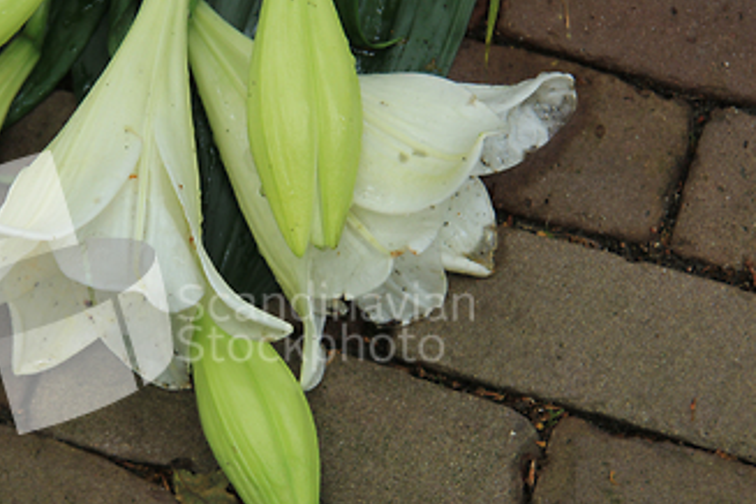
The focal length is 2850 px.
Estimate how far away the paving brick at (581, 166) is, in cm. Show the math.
Edge pixels: (448, 76), (689, 142)
Actual size ~ 8.6 cm
Apparent size = sqrt((689 - 448)**2 + (142 - 76)**2) = 250 px
Distance = focal length * actual size / apparent size = 2850 * 8.6 / 250 = 98.0 cm
